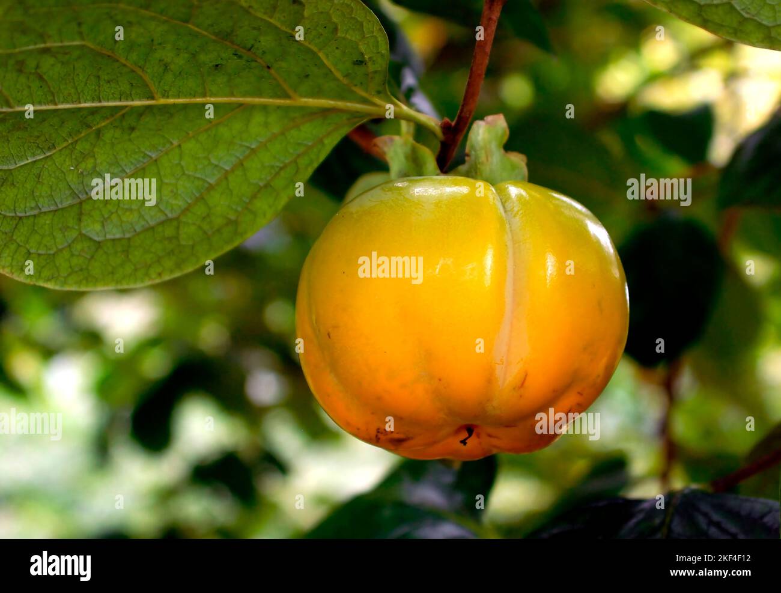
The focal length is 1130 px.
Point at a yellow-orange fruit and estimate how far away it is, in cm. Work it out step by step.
Location: (460, 315)
Endpoints: (298, 336), (626, 294)
Apparent size = sqrt((626 - 298)**2 + (336 - 294)**2) = 331 px
Physical size ~ 6.7 cm
Distance from the camera = focal length * physical size / apparent size = 1130 * 6.7 / 331 = 22.9 cm
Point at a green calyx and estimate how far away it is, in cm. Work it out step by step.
Location: (476, 161)
Endpoints: (385, 155), (524, 155)
Apparent size = 524 - 385 = 139 px
Physical size ~ 3.1 cm
Distance from the camera = focal length * physical size / apparent size = 1130 * 3.1 / 139 = 25.2 cm
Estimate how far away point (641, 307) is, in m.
0.370
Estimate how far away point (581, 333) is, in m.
0.229
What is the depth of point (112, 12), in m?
0.228
